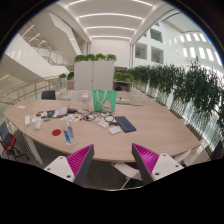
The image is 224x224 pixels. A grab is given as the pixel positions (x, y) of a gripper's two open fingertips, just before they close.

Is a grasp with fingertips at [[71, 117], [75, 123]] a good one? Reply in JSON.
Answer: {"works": false, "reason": "misses"}

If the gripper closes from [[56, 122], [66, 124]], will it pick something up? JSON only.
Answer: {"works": false, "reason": "finger_hits_object"}

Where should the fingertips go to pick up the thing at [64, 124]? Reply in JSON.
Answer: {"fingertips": [[60, 122], [70, 123]]}

